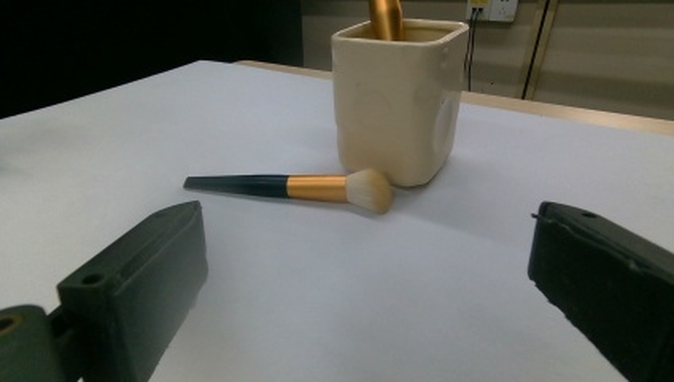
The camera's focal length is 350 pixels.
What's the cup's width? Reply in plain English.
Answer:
92mm or so.
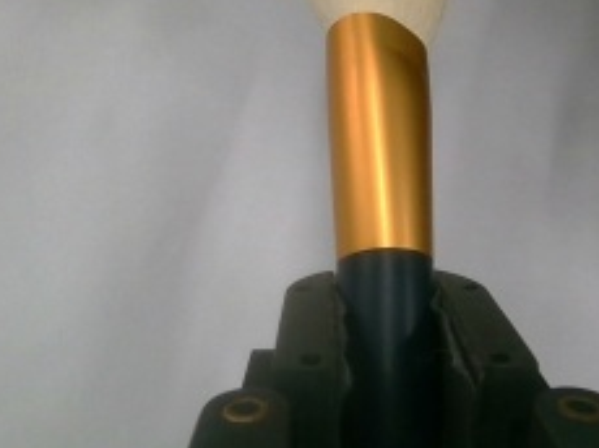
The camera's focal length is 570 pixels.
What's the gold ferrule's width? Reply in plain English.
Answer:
15mm or so.
